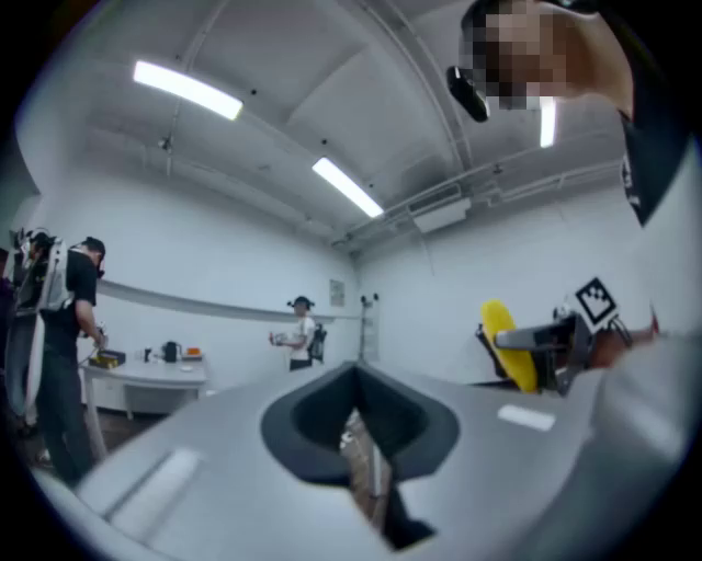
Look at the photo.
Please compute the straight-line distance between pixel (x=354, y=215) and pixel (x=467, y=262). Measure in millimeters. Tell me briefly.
distance from pixel (x=354, y=215) to pixel (x=467, y=262) is roughly 2350 millimeters

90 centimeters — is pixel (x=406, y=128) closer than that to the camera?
No.

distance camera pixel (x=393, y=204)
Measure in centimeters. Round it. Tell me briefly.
From the lens, pixel (x=393, y=204) is about 312 centimeters away.

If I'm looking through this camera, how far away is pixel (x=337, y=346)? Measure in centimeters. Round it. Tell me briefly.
From where the picture was taken, pixel (x=337, y=346) is about 325 centimeters away.

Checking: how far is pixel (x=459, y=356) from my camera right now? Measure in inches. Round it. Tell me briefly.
The depth of pixel (x=459, y=356) is 93 inches.

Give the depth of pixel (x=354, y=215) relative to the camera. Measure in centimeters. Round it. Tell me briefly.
The distance from the camera to pixel (x=354, y=215) is 325 centimeters.

